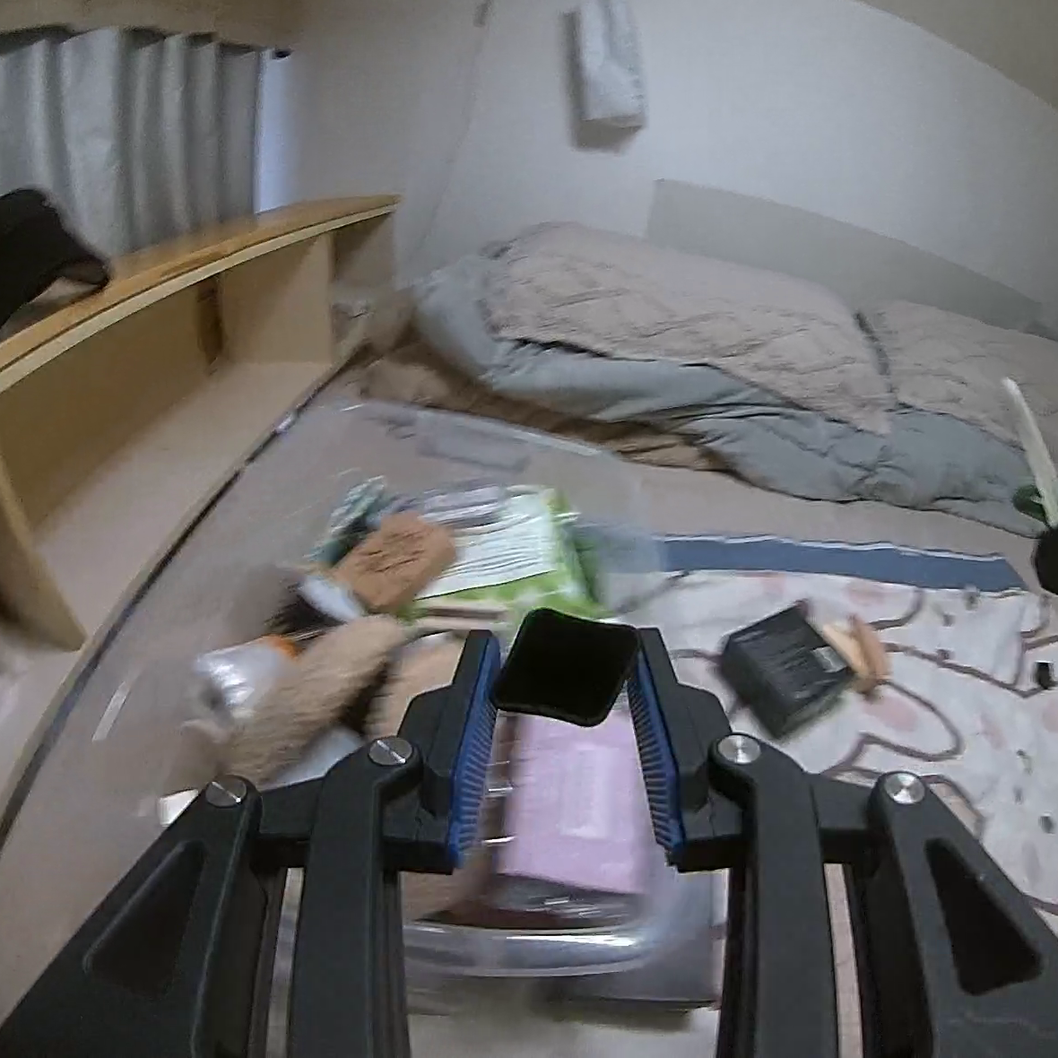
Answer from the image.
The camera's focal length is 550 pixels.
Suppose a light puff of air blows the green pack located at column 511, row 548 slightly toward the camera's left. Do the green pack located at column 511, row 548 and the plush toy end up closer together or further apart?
Closer together
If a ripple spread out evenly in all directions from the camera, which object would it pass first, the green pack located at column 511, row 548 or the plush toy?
The plush toy
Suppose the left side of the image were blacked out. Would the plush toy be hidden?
Yes
